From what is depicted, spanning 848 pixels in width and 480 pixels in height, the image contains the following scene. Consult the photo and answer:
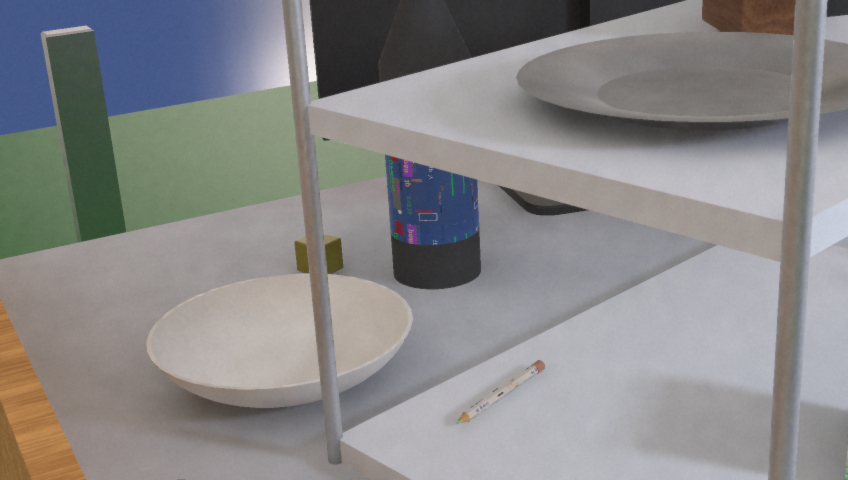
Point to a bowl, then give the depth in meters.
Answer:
(276,339), 0.895 meters

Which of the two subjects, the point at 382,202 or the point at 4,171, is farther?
the point at 4,171

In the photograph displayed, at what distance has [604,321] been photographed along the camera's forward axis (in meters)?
0.863

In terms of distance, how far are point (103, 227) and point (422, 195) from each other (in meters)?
1.571

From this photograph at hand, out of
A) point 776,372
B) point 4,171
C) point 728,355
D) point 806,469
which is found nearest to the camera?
point 776,372

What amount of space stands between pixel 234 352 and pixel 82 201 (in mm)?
1569

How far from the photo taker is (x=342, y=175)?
4072mm

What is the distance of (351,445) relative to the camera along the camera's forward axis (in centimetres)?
72.0

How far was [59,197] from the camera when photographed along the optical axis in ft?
13.201

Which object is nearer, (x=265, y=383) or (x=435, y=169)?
(x=265, y=383)

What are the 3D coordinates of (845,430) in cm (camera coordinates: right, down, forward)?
(25.4, 11.5, 70.4)

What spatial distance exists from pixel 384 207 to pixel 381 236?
0.081m

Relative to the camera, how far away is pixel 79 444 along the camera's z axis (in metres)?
0.773

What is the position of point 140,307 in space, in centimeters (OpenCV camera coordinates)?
(-23.7, 5.7, 97.8)

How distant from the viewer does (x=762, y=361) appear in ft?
2.596

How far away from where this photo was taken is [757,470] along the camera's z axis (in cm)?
66.9

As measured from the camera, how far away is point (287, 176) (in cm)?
409.7

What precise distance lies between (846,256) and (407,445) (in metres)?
0.439
